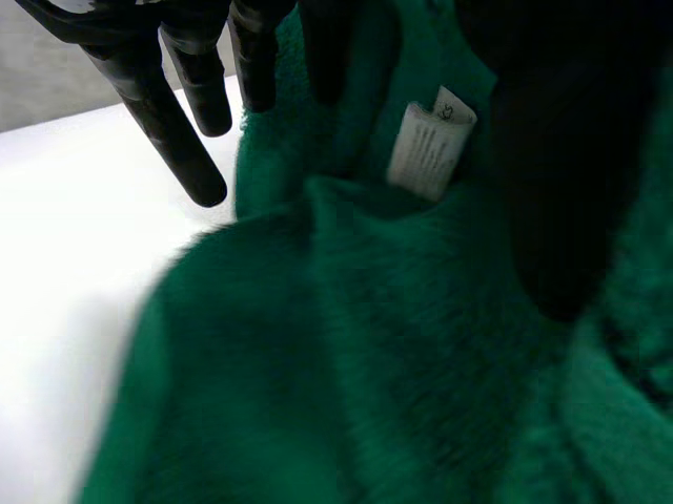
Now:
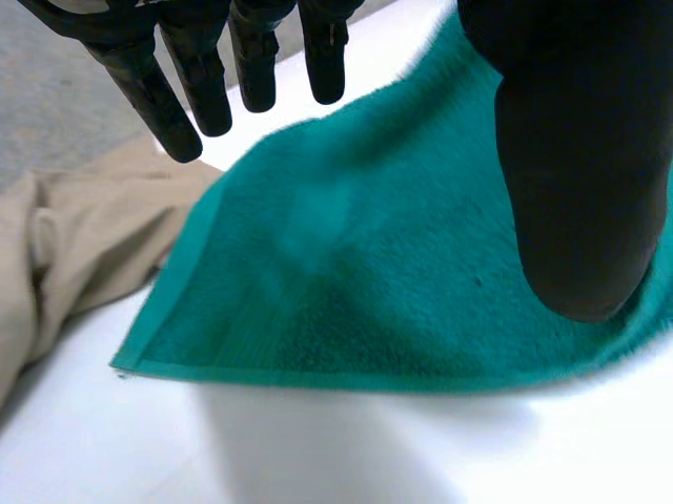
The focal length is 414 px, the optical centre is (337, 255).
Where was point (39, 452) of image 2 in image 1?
out of view
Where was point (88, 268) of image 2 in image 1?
out of view
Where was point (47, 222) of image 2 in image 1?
out of view
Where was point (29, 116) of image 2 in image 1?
out of view
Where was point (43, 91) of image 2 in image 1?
out of view
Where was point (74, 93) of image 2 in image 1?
out of view
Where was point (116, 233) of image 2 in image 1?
out of view
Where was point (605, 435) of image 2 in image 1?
out of view
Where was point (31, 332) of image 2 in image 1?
out of view
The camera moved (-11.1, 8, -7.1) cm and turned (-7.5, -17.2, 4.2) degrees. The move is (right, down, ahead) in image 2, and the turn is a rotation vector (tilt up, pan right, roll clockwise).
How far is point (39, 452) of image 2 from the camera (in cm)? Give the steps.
In image 1: out of view, so can't triangulate
Depth: about 19.3 cm
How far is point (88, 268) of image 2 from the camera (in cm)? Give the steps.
In image 1: out of view, so can't triangulate
Depth: about 24.9 cm
